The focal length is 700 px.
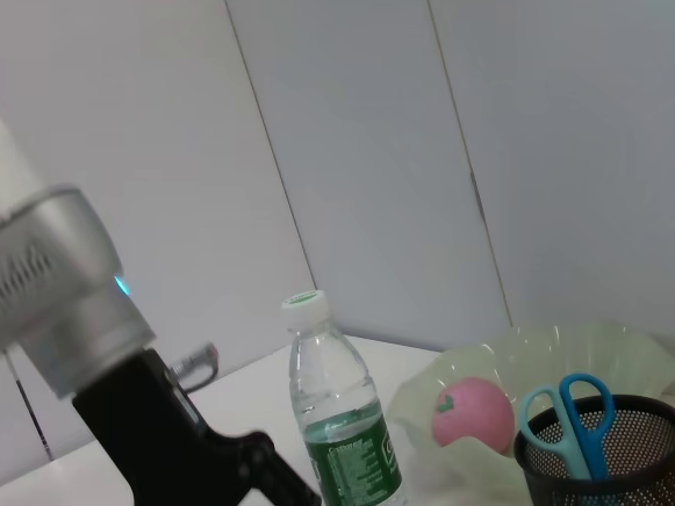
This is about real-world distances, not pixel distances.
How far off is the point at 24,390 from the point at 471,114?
60.4 cm

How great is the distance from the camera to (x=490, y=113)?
61.8cm

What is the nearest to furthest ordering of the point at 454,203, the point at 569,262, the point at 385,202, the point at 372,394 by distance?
the point at 372,394, the point at 569,262, the point at 454,203, the point at 385,202

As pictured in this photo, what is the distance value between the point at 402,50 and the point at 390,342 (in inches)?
15.15

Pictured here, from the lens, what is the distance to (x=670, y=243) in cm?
51.6

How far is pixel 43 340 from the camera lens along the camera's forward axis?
0.364 m

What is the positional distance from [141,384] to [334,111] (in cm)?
51.6

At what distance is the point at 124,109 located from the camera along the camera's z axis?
2.899ft

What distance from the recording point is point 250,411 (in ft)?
2.631

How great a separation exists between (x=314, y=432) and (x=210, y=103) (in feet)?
1.899

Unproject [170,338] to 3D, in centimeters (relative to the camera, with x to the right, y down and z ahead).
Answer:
(-21.8, 11.2, 92.4)

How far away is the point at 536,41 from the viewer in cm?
55.1

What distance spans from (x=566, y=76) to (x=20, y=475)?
0.735 meters

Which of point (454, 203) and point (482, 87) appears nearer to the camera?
point (482, 87)

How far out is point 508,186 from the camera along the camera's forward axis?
63.1 centimetres

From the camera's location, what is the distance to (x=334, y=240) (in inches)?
36.56

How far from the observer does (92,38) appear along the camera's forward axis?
862mm

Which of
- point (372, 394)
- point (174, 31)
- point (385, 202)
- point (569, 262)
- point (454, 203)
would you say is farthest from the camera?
point (174, 31)

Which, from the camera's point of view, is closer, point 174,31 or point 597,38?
point 597,38

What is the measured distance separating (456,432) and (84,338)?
28.9 centimetres

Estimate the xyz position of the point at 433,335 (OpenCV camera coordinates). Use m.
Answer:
(0.113, 0.097, 0.817)

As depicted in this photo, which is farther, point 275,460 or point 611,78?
point 611,78

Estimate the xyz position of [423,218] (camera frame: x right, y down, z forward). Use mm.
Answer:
(92, -37, 751)
